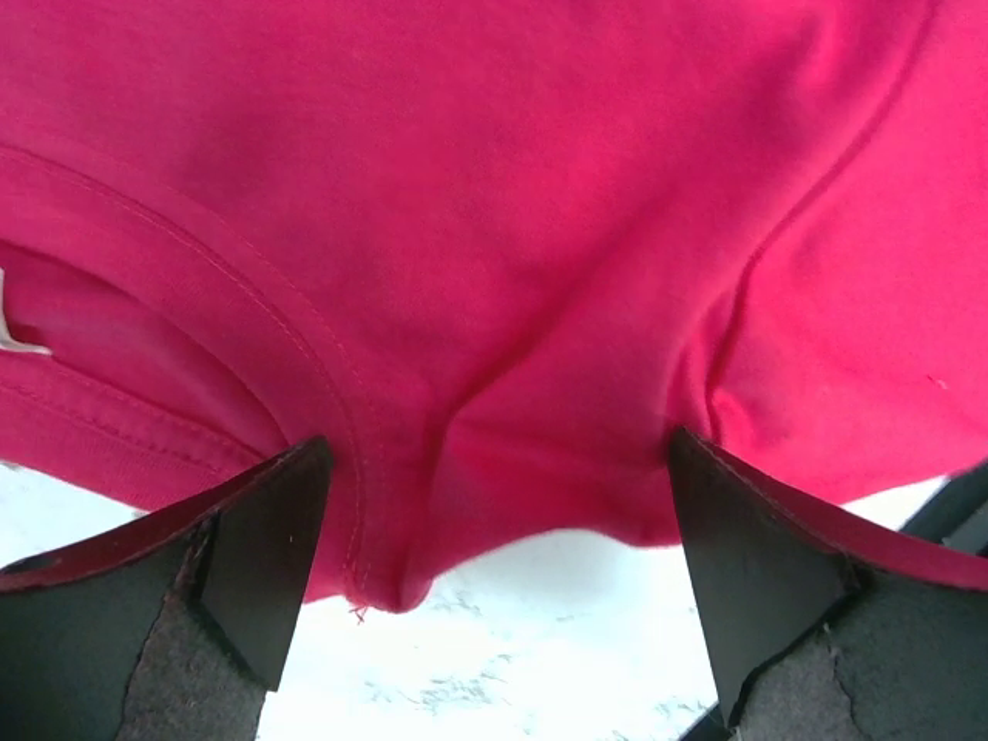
Tell me the sideways distance I'd have to cover to line up with the cloth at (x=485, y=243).
Answer: 0.2 cm to the left
What is the forward (approach-axis) distance from the jaw tips to the cloth?
[A] 2.1 cm [B] 4.2 cm [C] 8.1 cm
Answer: A
